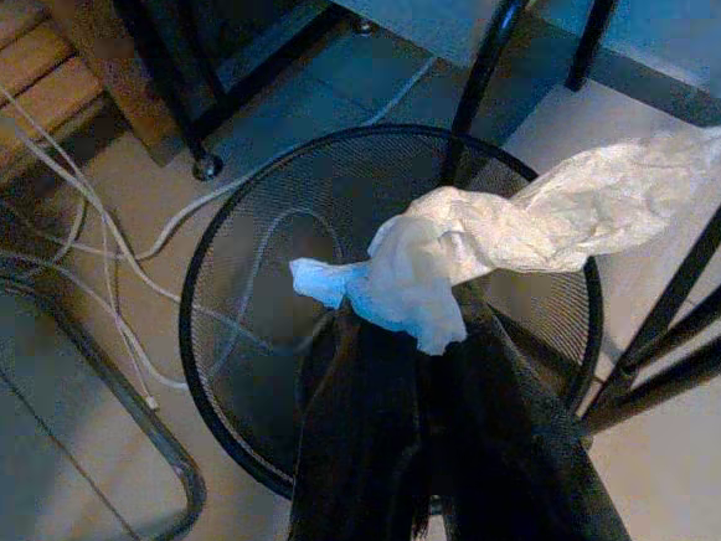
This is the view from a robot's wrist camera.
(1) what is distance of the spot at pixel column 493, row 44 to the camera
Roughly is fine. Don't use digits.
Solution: Twelve inches
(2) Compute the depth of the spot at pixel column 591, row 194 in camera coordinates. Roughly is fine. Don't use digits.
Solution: Three inches
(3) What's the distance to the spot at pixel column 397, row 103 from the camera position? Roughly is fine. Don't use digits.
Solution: Twenty-eight inches
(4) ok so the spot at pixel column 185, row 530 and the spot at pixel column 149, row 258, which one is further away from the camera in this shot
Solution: The spot at pixel column 149, row 258
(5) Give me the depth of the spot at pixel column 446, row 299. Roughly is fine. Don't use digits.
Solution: Three inches
